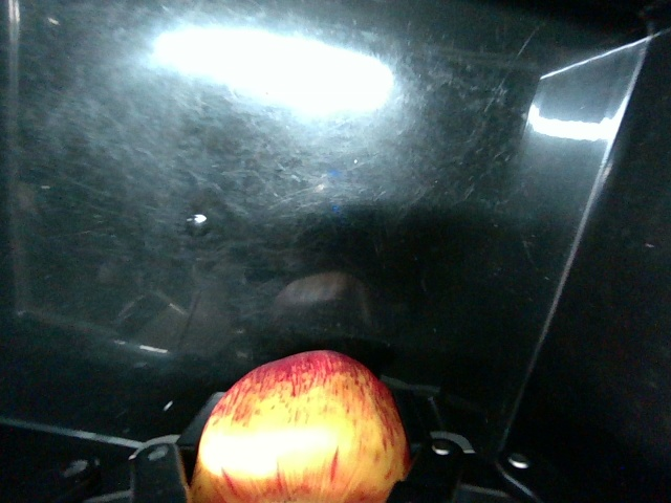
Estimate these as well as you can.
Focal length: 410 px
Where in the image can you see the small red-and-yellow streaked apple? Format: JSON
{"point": [302, 429]}

